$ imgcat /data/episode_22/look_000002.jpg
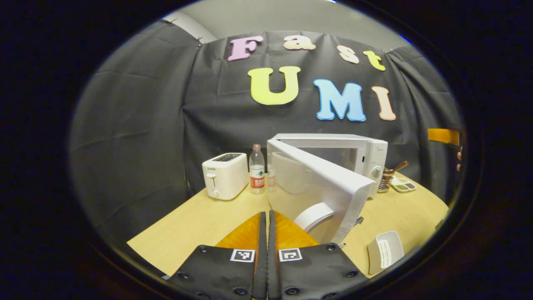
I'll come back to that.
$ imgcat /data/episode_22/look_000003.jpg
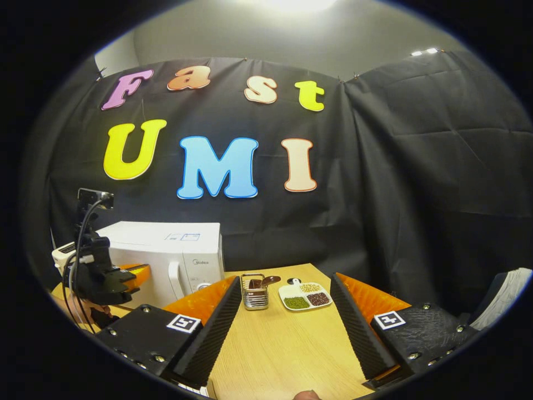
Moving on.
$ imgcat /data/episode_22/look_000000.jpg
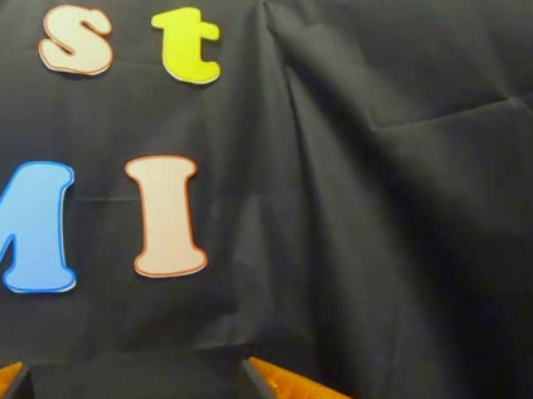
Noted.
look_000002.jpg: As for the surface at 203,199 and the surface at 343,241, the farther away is the surface at 203,199.
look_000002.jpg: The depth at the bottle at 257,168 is 568 mm.
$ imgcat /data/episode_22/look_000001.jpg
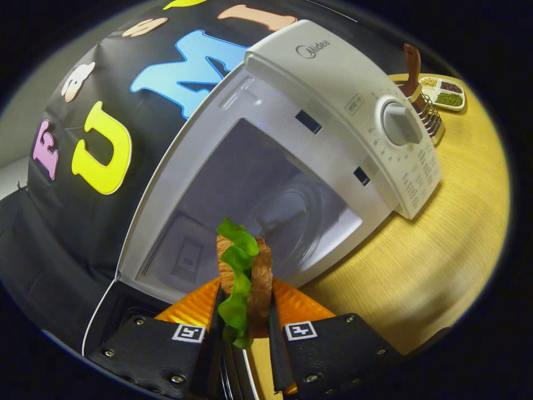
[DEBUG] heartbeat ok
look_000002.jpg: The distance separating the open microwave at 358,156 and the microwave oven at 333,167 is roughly 334 mm.
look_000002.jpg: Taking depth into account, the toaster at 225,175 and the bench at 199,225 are 236 mm apart.
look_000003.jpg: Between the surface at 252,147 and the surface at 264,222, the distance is 356 mm.
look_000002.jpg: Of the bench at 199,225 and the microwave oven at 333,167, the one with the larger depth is the bench.
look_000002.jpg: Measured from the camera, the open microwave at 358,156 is 387 mm away.
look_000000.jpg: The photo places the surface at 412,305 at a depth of 765 mm.
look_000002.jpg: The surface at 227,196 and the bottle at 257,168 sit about 184 mm from each other.
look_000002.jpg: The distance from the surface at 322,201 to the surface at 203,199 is 528 mm.
